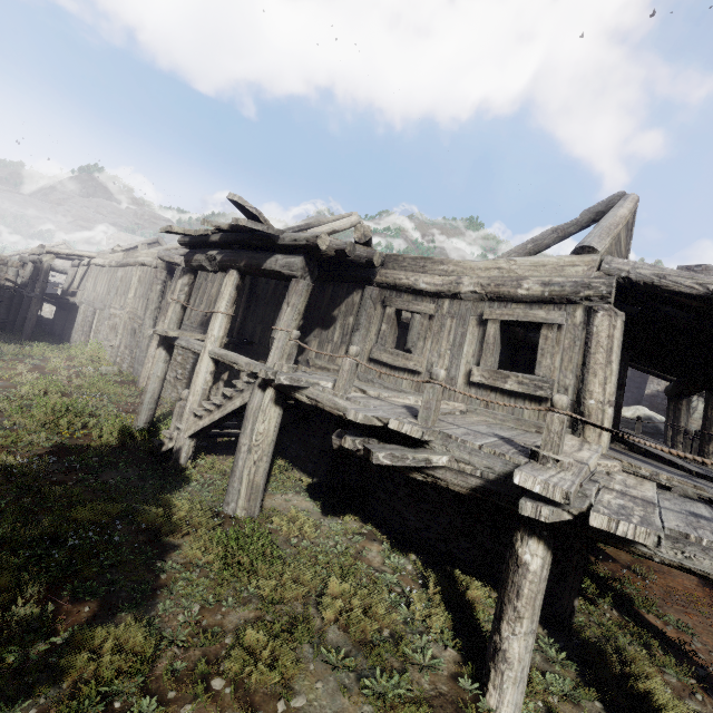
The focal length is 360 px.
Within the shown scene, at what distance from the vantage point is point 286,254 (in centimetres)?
723

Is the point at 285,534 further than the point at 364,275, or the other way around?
the point at 364,275

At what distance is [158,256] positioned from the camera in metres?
15.9

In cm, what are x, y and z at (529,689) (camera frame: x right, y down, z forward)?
(195, 373, 400)

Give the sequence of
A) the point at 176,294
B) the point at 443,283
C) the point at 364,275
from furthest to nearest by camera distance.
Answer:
the point at 176,294 > the point at 364,275 > the point at 443,283

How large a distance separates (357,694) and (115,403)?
38.5 feet

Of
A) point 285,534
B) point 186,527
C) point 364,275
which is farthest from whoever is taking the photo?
point 364,275

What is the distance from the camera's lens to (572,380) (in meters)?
5.75

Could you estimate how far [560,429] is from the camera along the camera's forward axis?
12.8ft

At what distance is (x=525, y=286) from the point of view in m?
6.34

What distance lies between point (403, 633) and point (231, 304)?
22.7ft

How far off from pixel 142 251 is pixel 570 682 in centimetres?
2081

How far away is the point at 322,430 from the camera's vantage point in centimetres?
848

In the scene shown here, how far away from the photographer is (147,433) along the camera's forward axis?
361 inches

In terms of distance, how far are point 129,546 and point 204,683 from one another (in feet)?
9.01

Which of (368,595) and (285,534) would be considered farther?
(285,534)

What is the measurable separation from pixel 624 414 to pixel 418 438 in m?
21.3

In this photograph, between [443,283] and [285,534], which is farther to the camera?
[443,283]

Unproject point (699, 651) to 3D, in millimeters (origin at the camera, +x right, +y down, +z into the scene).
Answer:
(5019, 4317, 5223)

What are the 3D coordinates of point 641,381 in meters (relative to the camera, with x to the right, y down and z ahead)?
(21.37, 1.88, 26.77)

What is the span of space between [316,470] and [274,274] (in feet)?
14.8

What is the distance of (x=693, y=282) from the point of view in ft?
16.6

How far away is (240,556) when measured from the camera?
5219 mm
